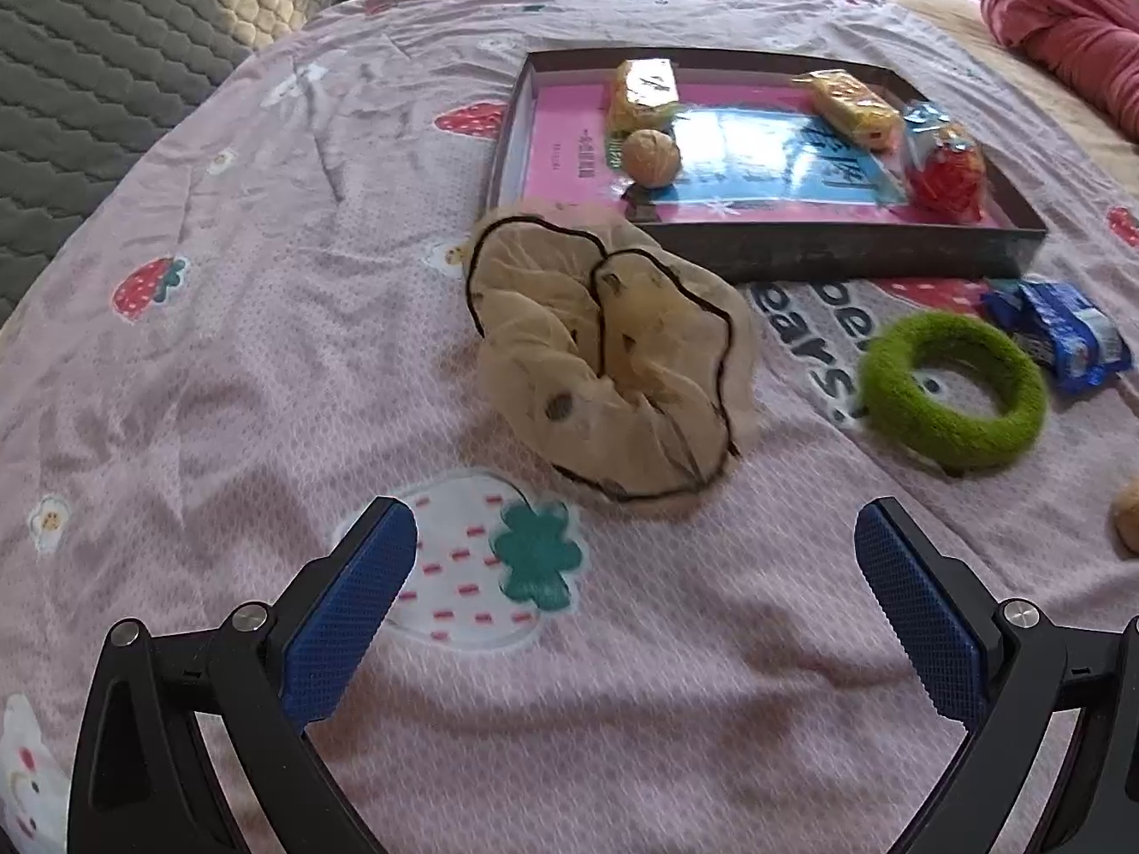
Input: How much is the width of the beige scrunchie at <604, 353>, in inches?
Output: 3.3 inches.
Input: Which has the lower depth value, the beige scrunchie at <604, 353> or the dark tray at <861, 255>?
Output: The beige scrunchie.
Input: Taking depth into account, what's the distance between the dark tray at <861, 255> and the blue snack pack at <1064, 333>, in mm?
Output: 108 millimetres.
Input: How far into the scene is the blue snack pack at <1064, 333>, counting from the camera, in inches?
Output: 7.3 inches.
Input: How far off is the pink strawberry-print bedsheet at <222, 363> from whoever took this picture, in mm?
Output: 183 millimetres.
